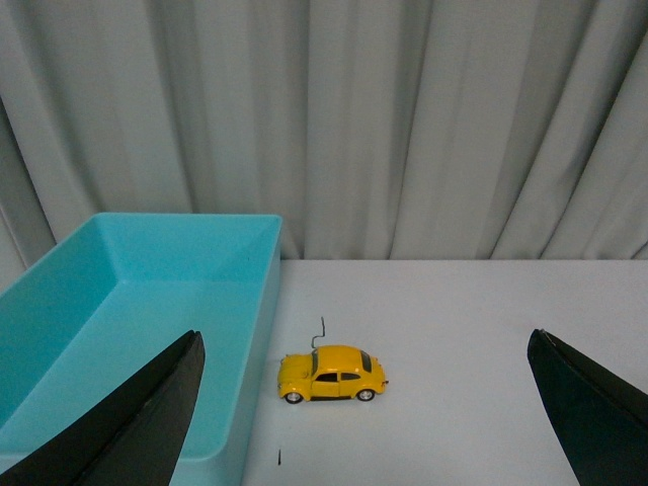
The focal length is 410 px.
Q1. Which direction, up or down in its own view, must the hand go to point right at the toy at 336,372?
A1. down

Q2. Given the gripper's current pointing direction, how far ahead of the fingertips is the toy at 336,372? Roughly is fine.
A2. 19 cm

